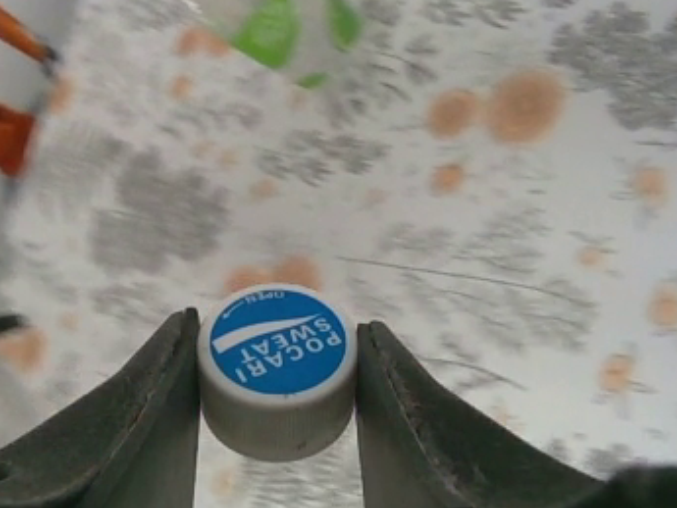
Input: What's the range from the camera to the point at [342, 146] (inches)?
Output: 18.6 in
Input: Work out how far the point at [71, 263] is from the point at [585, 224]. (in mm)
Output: 422 mm
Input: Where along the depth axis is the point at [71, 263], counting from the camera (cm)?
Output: 62.3 cm
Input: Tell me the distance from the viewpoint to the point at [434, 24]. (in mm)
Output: 451 mm
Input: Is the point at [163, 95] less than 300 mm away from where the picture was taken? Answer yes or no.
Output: no
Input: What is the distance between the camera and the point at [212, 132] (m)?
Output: 0.550 m
